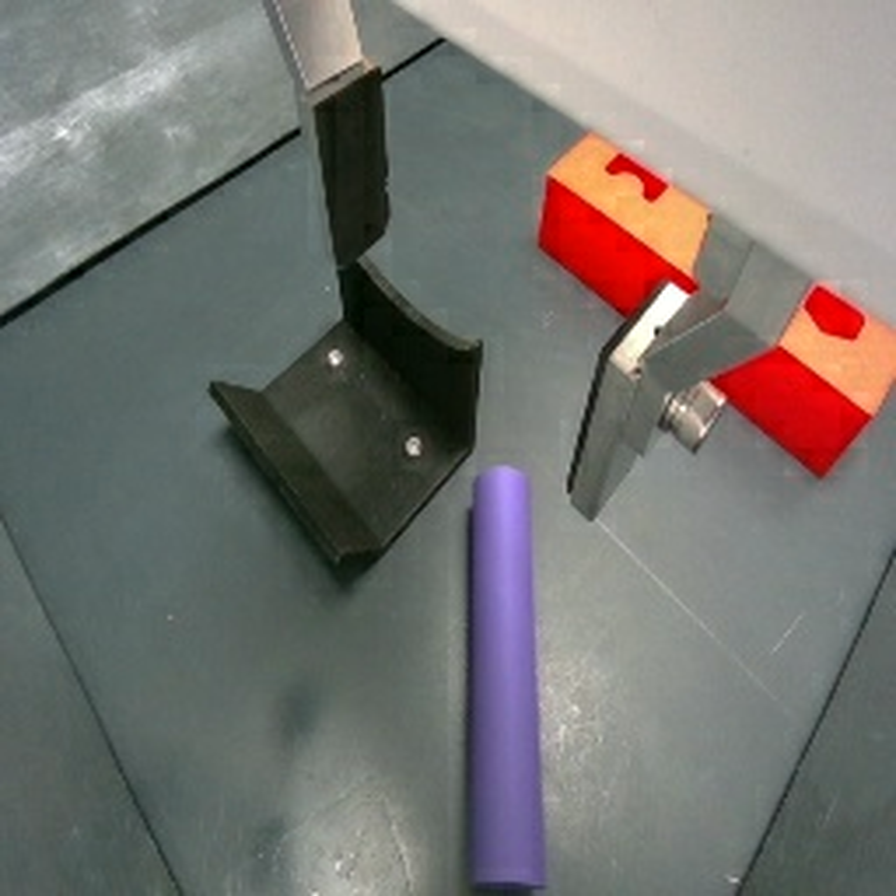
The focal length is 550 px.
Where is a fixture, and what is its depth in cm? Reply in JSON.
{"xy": [358, 435], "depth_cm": 34.0}
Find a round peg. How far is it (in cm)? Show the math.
Position in the image: (509, 687)
Edges: (467, 680), (537, 680)
Size in the image = 537 − 467 = 70 px
Actual size ≈ 3.3 cm
Depth = focal length × actual size / size in the image = 550 × 3.3 / 70 = 25.9 cm
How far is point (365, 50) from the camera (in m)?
0.514
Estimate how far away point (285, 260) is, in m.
0.418
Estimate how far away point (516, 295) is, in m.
0.404
